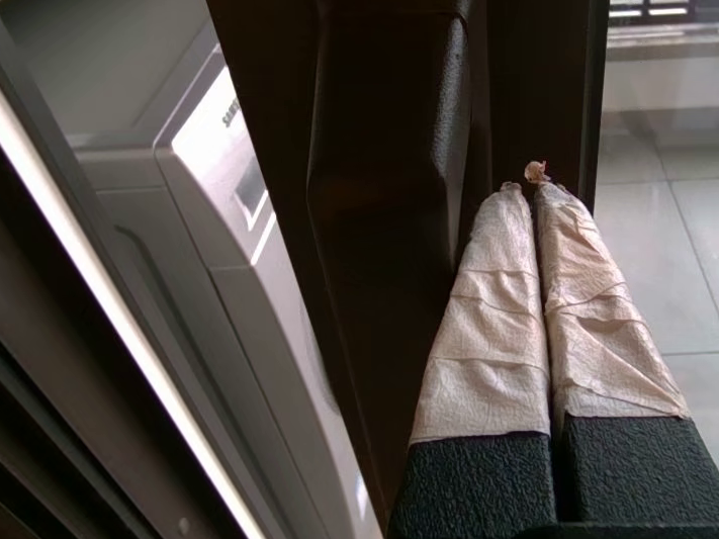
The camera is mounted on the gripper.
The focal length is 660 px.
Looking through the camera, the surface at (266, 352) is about sixty-nine centimetres away.
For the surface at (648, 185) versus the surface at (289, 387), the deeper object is the surface at (648, 185).
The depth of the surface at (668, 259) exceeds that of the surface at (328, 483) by fifty-five centimetres.
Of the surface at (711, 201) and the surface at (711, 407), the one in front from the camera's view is the surface at (711, 407).
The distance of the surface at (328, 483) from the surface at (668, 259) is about ninety-eight centimetres.
